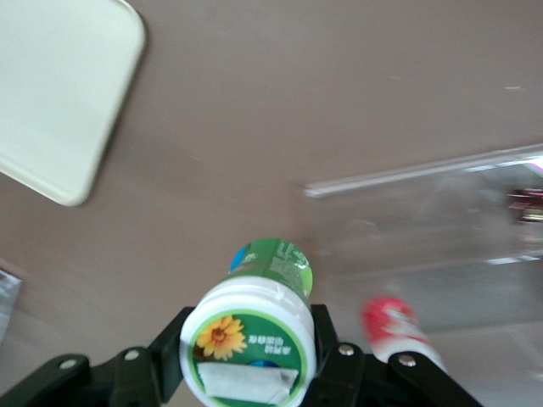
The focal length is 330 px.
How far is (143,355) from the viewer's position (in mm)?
103

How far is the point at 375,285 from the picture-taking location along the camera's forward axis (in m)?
0.429

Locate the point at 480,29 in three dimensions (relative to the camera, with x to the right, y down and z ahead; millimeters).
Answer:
(212, -181, 334)

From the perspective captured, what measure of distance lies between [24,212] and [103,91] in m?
0.217

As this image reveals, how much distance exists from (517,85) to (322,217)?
253 millimetres

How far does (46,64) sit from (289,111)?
29.9 cm

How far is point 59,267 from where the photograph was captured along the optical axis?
475 mm

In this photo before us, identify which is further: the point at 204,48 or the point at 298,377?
the point at 204,48

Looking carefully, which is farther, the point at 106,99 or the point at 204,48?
the point at 106,99

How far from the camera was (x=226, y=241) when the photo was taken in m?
0.434

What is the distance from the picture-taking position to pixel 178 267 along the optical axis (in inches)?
17.88

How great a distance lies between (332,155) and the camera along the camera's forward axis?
387 mm

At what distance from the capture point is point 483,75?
34.6cm

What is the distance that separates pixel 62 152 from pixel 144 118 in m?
0.124

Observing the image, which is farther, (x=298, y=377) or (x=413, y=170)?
(x=413, y=170)

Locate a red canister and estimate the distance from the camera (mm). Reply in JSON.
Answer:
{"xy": [394, 326], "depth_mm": 291}

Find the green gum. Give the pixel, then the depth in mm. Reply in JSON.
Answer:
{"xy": [254, 326], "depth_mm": 118}

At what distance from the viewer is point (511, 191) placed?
37.5 cm

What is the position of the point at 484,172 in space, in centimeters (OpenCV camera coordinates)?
(24.0, -3.6, 37.3)
